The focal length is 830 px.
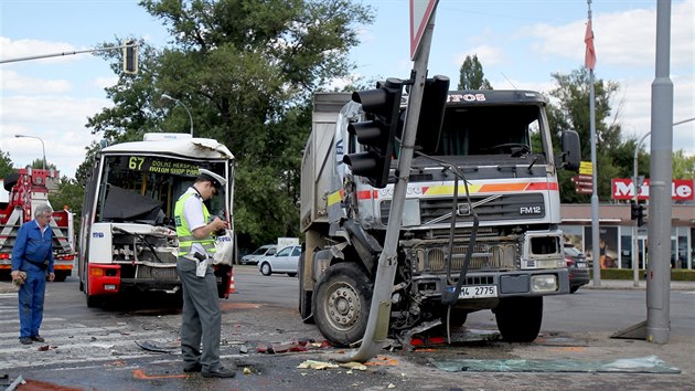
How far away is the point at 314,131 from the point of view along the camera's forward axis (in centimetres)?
1394

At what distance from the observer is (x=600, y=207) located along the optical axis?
157ft

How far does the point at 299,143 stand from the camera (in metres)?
45.8

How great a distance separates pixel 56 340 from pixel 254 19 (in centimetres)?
3791

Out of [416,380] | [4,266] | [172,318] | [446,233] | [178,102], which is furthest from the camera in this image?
[178,102]

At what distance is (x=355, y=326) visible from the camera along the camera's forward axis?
9602mm

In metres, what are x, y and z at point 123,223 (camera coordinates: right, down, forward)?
(-3.86, 0.48, 14.20)

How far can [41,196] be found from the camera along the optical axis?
23.0 meters

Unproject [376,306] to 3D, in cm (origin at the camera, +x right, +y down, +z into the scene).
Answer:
(28, 108, 802)

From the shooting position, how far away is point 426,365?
8.50 meters

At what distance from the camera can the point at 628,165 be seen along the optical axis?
75.9 m

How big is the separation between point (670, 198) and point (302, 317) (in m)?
6.14

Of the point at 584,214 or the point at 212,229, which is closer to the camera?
the point at 212,229

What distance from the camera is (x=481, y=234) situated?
9.56m

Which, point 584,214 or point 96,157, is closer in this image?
point 96,157

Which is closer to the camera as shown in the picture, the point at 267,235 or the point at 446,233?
the point at 446,233

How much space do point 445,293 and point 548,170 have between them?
1.99m

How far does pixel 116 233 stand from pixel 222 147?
8.22 ft

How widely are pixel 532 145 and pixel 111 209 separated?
769cm

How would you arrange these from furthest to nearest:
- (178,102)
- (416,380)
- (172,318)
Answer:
(178,102) → (172,318) → (416,380)

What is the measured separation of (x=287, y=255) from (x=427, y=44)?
31.7m

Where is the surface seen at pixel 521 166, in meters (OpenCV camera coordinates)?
(2.05, -0.34, 9.74)

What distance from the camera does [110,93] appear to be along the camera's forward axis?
168ft
